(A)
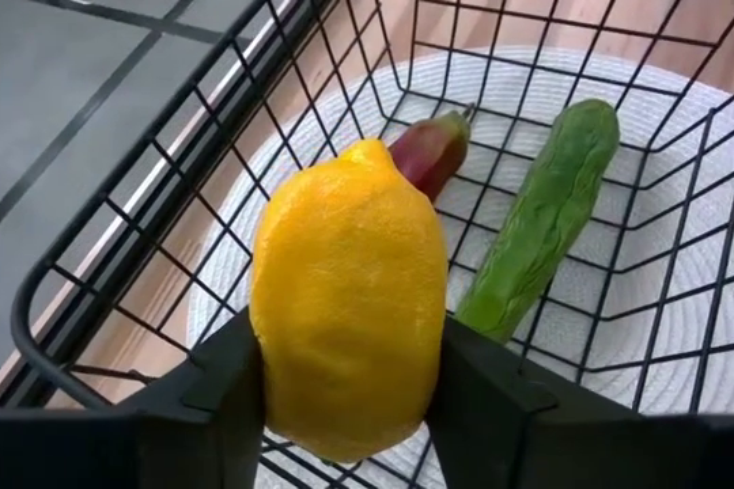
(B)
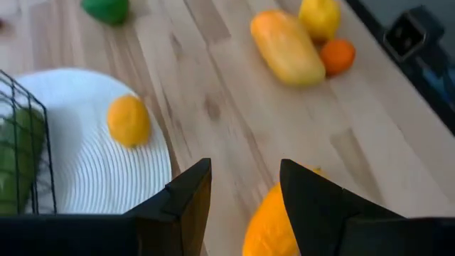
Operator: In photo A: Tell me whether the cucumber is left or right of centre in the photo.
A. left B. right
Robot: B
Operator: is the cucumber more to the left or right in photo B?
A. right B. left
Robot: B
